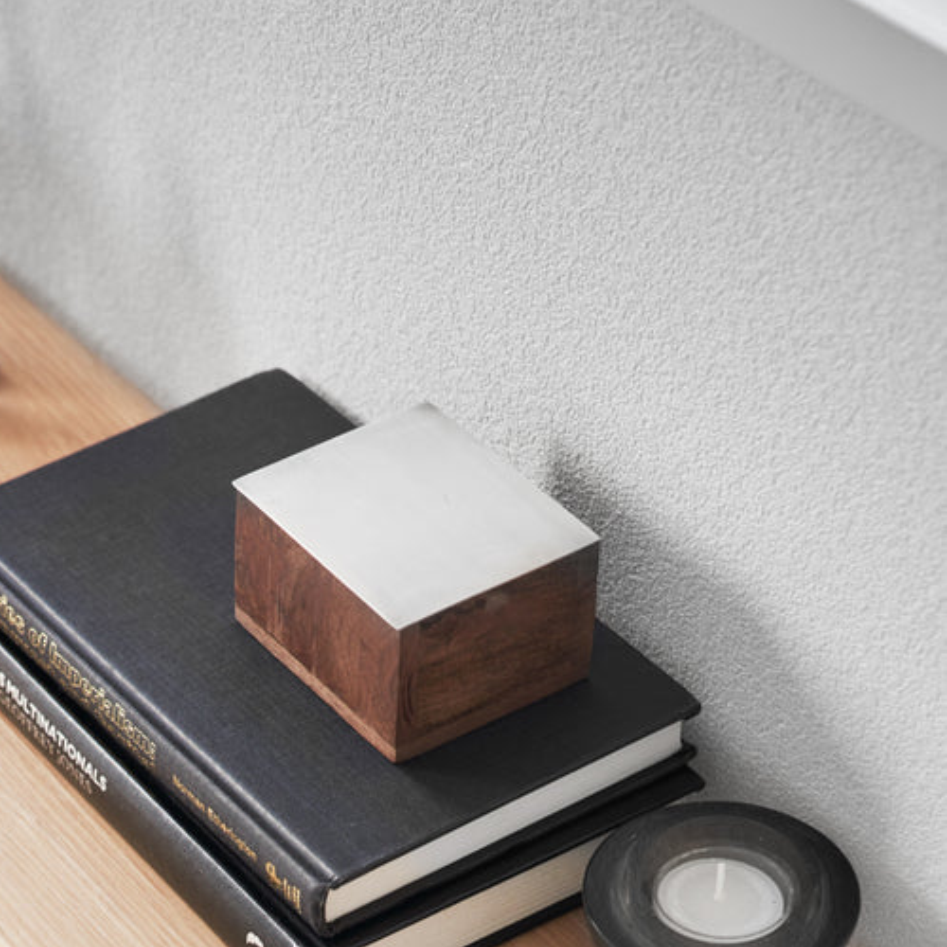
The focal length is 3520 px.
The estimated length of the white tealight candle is 4 centimetres.
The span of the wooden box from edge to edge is 10 centimetres.
